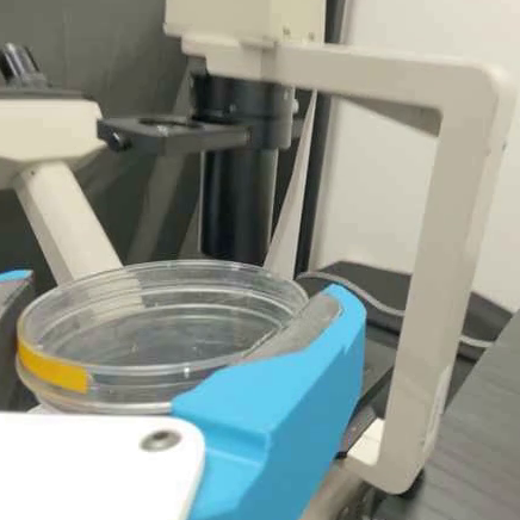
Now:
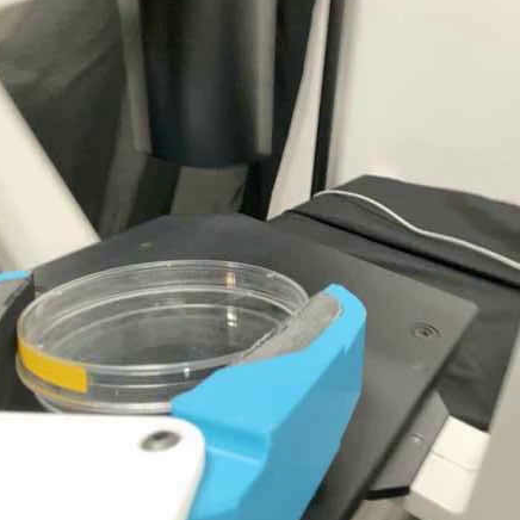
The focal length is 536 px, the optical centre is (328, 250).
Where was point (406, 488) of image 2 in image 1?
[344, 453]
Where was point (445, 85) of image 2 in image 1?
[409, 187]
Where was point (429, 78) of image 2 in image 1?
[396, 181]
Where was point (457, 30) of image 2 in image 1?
[417, 145]
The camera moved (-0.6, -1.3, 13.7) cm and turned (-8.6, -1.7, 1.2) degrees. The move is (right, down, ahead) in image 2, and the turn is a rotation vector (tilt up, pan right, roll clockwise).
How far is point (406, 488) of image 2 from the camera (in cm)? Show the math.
Same point in image 1: (344, 453)
Lens distortion: small
With the camera's turn undone = (344, 453) rotated by (8.6, 1.7, -1.2) degrees = (362, 365)
Parallax in y = 365 - 488 = -123 px
Pixels from centre = 365 - 250 = 115 px
Depth = (focal length · move down - pixels from centre · move ahead) / parallax = (536 · (-1.3) - 115 · 13.7) / (-123) = (-696.8 - 1575.5) / (-123) = -2272.3 / (-123) = 18.5 cm
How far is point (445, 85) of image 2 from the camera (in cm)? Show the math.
Same point in image 1: (409, 187)
Lens distortion: small
With the camera's turn undone = (409, 187) rotated by (8.6, 1.7, -1.2) degrees = (426, 101)
Parallax in x = 426 - 445 = -19 px
Pixels from centre = 426 - 328 = 98 px
Depth = (focal length · move right - pixels from centre · move ahead) / parallax = (536 · (-0.6) - 98 · 13.7) / (-19) = (-321.6 - 1342.6) / (-19) = -1664.2 / (-19) = 87.6 cm
